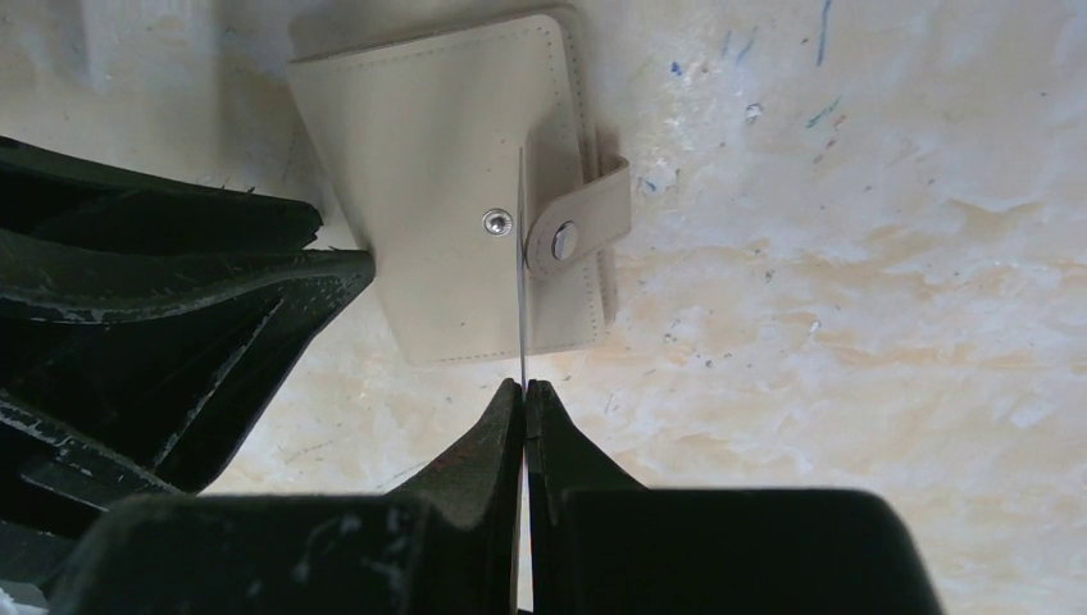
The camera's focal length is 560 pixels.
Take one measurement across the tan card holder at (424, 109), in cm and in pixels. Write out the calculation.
Physical size ≈ 10.1 cm
Edges: (439, 33), (505, 357)
Size in pixels = √((505 - 439)² + (357 - 33)²) = 331 px
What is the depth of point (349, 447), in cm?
25.3
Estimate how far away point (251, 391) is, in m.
0.147
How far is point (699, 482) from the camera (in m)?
0.256
